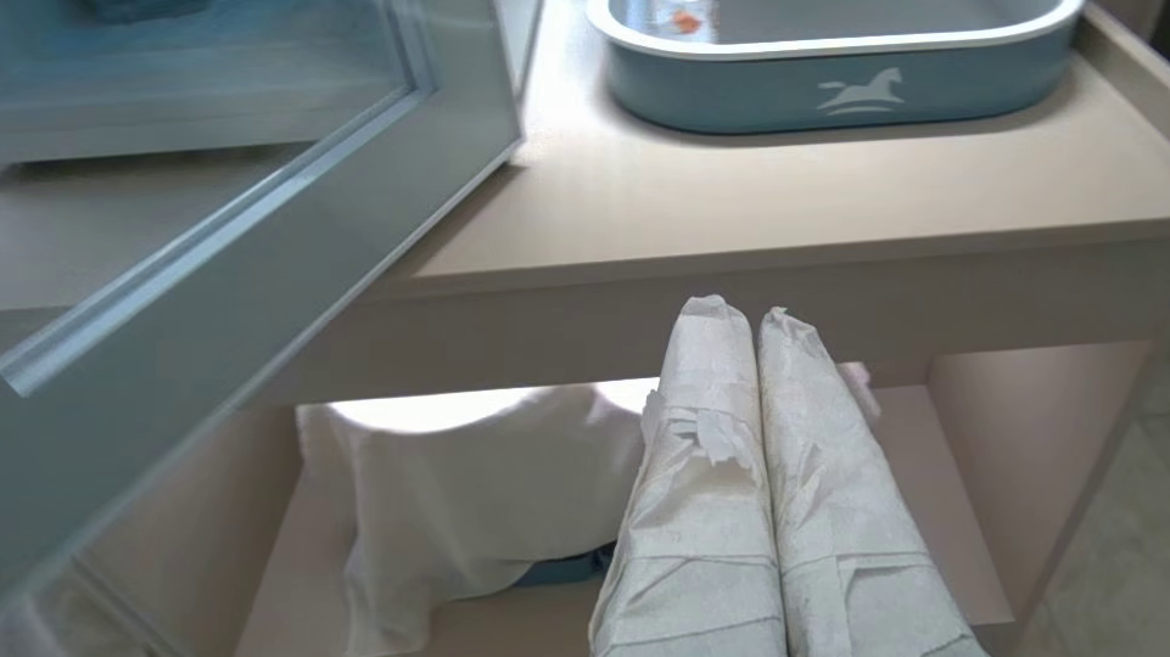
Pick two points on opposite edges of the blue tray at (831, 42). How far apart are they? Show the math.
True size ≈ 30.7 cm
Edges: (608, 42), (1070, 42)
Size in the image = 1070 − 608 = 462 px
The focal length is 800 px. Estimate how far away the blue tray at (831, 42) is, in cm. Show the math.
Depth = focal length × true size ÷ size in the image = 800 × 30.7 ÷ 462 = 53.2 cm
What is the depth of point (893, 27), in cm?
64.4
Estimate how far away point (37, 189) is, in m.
0.528
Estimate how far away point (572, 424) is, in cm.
71.6
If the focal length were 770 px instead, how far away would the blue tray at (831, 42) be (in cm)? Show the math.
Depth = focal length × true size ÷ size in the image = 770 × 30.7 ÷ 462 = 51.2 cm
